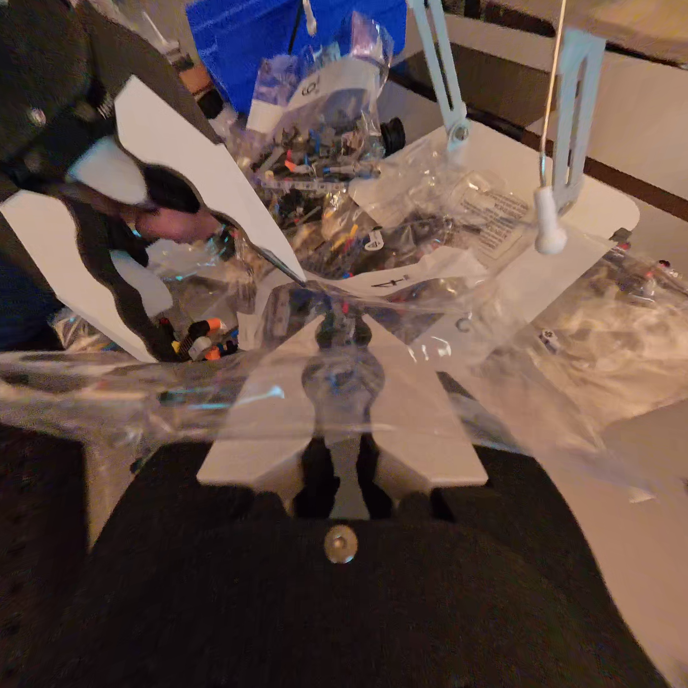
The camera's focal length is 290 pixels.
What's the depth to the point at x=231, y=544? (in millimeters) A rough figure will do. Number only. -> 49
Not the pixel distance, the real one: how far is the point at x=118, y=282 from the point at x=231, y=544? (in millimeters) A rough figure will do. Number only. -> 133
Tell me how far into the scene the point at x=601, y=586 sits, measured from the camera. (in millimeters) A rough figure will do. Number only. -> 48
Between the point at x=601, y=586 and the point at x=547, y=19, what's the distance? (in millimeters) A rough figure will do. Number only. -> 183
